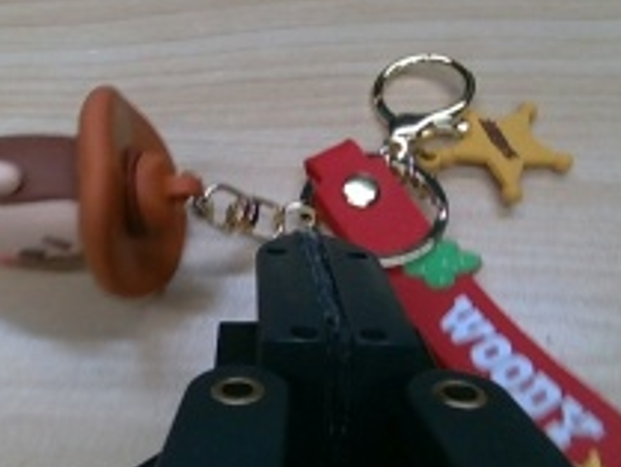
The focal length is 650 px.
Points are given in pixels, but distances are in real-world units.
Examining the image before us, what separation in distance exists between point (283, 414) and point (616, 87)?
13.4 cm

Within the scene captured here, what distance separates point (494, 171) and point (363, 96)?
36mm

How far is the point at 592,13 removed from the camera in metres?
0.177

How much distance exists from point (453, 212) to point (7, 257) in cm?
9.0

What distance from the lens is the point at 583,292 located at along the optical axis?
0.131m

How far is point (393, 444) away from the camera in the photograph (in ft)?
0.249

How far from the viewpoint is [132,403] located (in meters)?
0.114

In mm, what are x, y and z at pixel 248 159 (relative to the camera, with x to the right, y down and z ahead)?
(-14, -17, 146)

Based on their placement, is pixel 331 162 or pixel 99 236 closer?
pixel 99 236

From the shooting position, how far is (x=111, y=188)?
0.096 meters

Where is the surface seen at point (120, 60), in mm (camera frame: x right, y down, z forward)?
(-48, -43, 161)

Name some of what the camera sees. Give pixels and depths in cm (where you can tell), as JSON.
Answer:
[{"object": "gold ring", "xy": [423, 84]}, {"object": "red rubbery strap", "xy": [503, 364], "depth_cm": 9.8}, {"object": "yellow star badge", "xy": [503, 147], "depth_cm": 14.8}]

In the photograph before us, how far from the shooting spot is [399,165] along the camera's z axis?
0.464 ft

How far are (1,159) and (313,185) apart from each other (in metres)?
0.061

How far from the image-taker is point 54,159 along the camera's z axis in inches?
4.11

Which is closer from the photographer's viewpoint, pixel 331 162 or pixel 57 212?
pixel 57 212

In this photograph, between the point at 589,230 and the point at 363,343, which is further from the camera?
the point at 589,230

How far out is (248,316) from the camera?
12.4 cm
